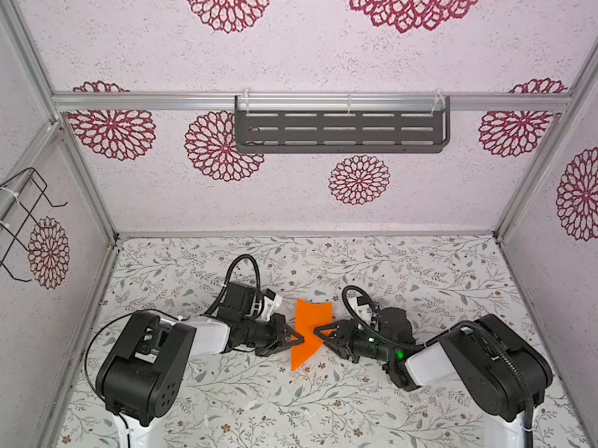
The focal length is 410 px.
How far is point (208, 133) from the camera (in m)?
1.033
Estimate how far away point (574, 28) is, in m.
0.850
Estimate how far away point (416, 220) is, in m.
1.270
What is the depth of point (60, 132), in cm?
96.8
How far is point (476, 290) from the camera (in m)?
1.115
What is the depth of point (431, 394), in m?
0.923
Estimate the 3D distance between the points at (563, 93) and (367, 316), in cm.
68.7
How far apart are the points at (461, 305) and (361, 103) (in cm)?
56.6
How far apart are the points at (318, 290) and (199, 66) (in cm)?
60.7
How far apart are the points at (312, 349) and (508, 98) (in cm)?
73.6
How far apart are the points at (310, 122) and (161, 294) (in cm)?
58.0
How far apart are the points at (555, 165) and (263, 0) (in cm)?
80.8
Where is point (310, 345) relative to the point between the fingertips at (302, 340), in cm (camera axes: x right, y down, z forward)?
1.8, 1.0, -1.1
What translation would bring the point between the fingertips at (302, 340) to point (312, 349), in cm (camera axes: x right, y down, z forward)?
2.3, 1.7, -1.1
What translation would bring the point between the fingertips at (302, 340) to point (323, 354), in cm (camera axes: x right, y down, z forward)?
5.0, 3.3, 1.1
